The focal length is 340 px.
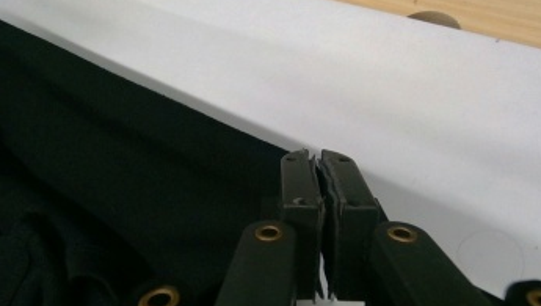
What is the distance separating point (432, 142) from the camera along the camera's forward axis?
20.5 cm

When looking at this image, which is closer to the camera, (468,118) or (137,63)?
(468,118)

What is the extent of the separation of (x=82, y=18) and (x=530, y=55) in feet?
1.321

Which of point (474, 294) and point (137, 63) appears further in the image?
point (137, 63)

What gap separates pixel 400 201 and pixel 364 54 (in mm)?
116

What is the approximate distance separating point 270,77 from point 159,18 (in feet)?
0.478

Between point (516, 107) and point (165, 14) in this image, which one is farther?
point (165, 14)

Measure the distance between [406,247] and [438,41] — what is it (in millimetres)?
222

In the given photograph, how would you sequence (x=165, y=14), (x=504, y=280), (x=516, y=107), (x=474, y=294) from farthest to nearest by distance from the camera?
(x=165, y=14), (x=516, y=107), (x=504, y=280), (x=474, y=294)

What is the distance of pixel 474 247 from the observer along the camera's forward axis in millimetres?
172

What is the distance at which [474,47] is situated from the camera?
0.754ft

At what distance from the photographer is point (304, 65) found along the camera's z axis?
25.8 centimetres

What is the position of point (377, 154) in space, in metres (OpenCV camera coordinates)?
(0.066, 0.001, 0.210)

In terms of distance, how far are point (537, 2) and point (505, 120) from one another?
0.449ft

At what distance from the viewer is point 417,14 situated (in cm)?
28.7

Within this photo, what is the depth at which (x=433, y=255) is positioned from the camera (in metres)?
0.062

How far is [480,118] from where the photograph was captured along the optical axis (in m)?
0.205

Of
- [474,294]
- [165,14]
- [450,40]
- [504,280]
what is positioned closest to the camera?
[474,294]

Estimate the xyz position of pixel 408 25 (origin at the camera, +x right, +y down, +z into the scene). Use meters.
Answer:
(0.104, -0.096, 0.253)

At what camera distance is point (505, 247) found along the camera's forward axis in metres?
0.169

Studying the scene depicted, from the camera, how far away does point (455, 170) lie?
7.61 inches

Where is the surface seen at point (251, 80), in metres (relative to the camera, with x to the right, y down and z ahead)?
(-0.014, -0.055, 0.263)

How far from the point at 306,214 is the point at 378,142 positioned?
5.92 inches
